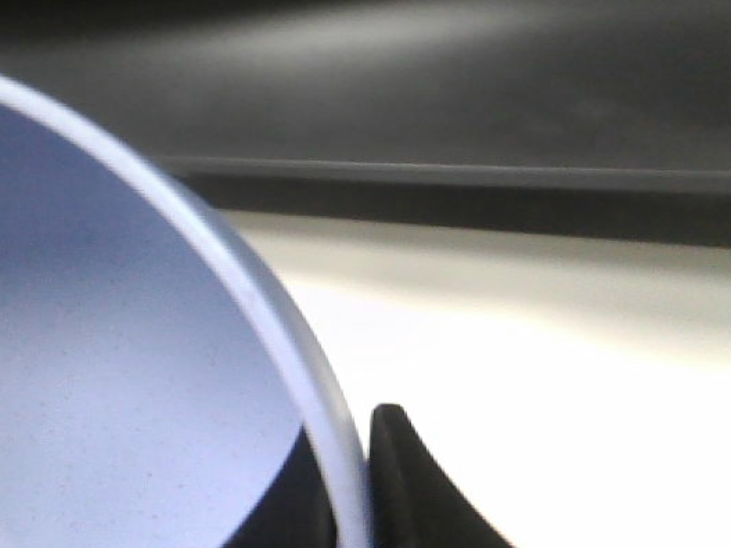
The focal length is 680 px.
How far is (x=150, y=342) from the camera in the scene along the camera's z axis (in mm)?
150

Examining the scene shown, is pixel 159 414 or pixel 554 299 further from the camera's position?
pixel 554 299

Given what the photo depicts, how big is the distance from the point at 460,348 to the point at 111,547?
0.212 meters

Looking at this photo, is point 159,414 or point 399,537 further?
point 159,414

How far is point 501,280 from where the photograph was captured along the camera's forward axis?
319 mm

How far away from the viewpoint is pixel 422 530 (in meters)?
0.076

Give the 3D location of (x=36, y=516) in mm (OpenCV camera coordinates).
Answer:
(-76, 56, 157)

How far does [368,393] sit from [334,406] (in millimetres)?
270

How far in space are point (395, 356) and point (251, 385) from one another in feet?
0.709

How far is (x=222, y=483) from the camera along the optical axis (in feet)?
0.486

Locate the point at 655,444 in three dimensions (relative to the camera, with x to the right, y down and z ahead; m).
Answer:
(0.129, 0.076, 0.305)

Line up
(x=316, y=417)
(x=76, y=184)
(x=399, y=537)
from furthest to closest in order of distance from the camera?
(x=76, y=184)
(x=316, y=417)
(x=399, y=537)

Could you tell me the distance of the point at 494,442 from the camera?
34.2cm

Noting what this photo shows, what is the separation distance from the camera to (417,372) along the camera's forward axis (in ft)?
1.152

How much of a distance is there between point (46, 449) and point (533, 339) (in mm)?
222

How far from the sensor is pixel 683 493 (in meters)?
0.305

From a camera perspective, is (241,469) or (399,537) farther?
(241,469)

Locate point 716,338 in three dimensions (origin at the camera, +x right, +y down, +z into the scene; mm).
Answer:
(145, 27, 283)

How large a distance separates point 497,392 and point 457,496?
10.17 inches

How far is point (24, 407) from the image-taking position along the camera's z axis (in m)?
0.157

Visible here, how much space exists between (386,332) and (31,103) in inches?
9.90

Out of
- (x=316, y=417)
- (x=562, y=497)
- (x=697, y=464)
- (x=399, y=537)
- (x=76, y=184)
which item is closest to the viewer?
(x=399, y=537)

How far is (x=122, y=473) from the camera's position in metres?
0.155
